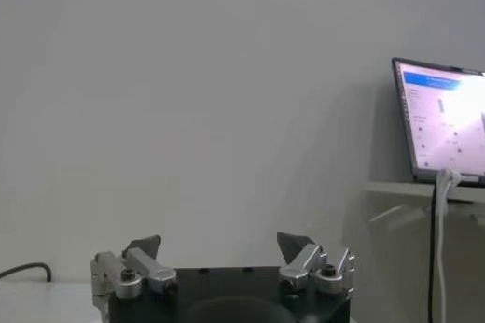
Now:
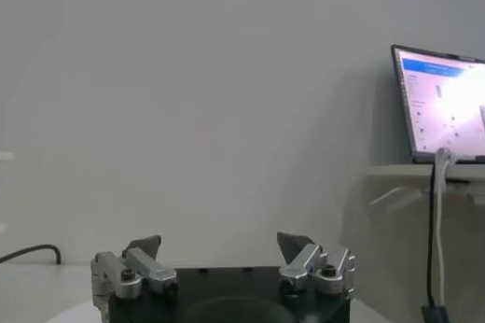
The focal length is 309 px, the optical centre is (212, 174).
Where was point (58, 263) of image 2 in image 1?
[49, 281]
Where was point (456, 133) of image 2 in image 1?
[459, 150]
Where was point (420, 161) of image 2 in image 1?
[421, 179]
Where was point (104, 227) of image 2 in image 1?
[97, 244]
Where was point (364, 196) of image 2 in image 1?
[364, 212]
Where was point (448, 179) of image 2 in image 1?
[449, 200]
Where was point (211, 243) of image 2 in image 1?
[206, 260]
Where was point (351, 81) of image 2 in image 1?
[350, 95]
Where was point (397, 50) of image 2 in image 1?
[398, 63]
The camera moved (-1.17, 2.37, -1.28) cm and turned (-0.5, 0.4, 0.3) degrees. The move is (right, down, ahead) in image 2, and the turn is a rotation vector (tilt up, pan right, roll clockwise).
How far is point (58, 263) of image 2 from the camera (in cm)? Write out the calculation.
Same point in image 1: (49, 281)
Lens distortion: small
Corrected for the turn = (49, 281) rotated by (0.5, -0.4, -0.3) degrees = (47, 279)
Parallax in y = 279 − 263 = 16 px
Pixels from centre = 279 − 174 = 105 px
Depth = (focal length × move down − pixels from centre × move ahead) ÷ parallax = (309 × 2.37 − 105 × (-1.28)) ÷ 16 = (732.33 − (-134.4)) ÷ 16 = 866.73 ÷ 16 = 54.2 cm
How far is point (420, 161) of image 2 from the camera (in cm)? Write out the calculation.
Same point in image 1: (421, 179)
Lens distortion: small
Corrected for the turn = (421, 179) rotated by (0.5, -0.4, -0.3) degrees = (418, 175)
Parallax in y = 175 − 161 = 14 px
Pixels from centre = 175 − 174 = 1 px
Depth = (focal length × move down − pixels from centre × move ahead) ÷ parallax = (309 × 2.37 − 1 × (-1.28)) ÷ 14 = (732.33 − (-1.28)) ÷ 14 = 733.61 ÷ 14 = 52.4 cm
